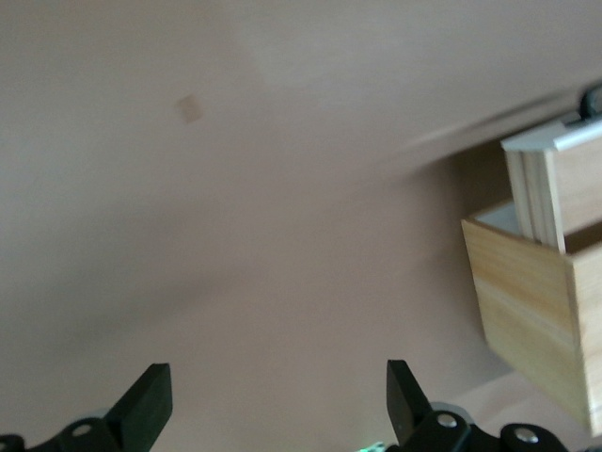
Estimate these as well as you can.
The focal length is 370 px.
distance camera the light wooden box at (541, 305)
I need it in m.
about 0.464 m
